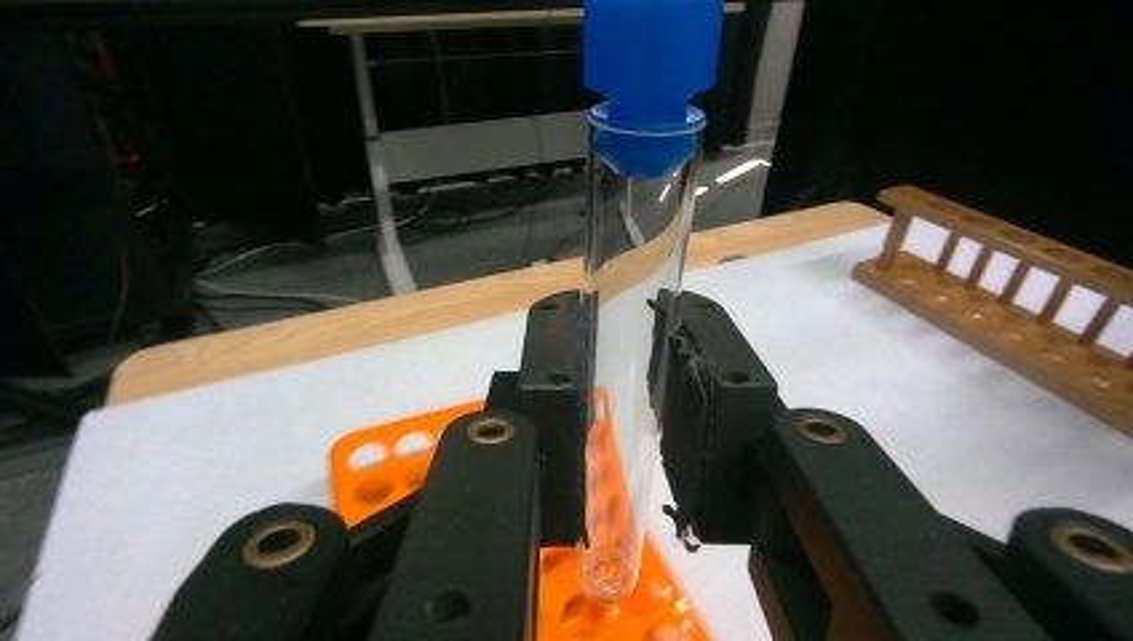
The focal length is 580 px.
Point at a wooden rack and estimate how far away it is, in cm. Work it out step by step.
Position in the image: (1059, 356)
Edges: (985, 350), (1049, 239)
Span in pixels = √((1049 − 985)² + (350 − 239)²) = 128 px
Physical span ≈ 8.9 cm
Distance = focal length × physical span ÷ span in pixels = 580 × 8.9 ÷ 128 = 40.3 cm
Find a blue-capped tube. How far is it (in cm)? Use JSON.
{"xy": [650, 38], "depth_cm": 6.0}
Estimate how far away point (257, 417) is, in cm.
37.2
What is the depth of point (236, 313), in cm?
158.8
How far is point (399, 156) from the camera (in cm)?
169.6
